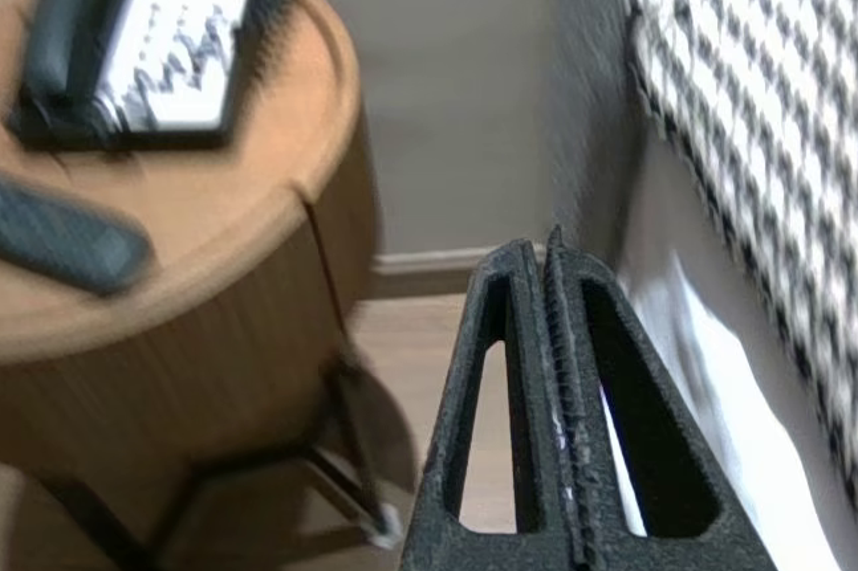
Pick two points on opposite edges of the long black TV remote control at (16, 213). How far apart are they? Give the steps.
Real size ≈ 4.9 cm
Edge pixels: (1, 257), (27, 184)
Size in the image = √((27 - 1)² + (257 - 184)²) = 77 px
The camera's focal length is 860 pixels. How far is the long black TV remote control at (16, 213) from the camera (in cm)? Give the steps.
Distance = focal length × real size / size in the image = 860 × 4.9 / 77 = 54.7 cm
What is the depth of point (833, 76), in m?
0.427
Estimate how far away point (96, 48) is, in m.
0.573
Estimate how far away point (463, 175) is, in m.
1.065
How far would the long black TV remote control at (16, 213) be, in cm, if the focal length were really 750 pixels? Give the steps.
Distance = focal length × real size / size in the image = 750 × 4.9 / 77 = 47.7 cm
